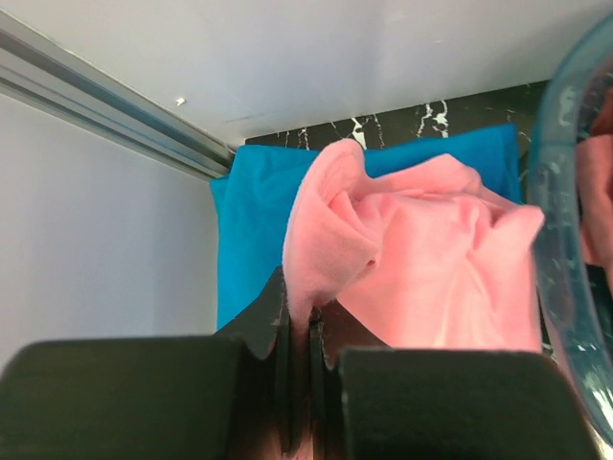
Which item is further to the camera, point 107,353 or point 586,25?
point 586,25

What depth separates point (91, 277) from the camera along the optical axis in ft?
0.824

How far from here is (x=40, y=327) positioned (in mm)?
218

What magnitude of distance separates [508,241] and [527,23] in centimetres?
12.9

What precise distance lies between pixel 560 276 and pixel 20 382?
0.214 meters

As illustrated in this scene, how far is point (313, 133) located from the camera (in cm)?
33.1

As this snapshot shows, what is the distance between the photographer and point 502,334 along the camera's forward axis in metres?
0.174

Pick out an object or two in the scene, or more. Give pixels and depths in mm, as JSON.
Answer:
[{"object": "tub", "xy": [555, 183], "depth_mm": 185}, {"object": "blue shirt", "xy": [254, 220], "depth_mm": 321}, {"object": "pink shirt", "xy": [431, 260], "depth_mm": 181}]

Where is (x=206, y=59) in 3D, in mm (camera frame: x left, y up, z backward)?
(64, 110, -235)

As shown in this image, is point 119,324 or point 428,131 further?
point 428,131

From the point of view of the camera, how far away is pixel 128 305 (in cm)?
27.6

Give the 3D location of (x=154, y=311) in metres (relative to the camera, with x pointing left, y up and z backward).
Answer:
(0.123, -0.063, -0.298)

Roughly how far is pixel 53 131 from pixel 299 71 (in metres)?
0.163

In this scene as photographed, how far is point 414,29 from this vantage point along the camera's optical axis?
0.213 metres

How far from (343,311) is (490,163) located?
182 mm

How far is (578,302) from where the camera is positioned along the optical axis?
17.7 cm

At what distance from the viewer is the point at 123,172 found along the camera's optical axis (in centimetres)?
28.2
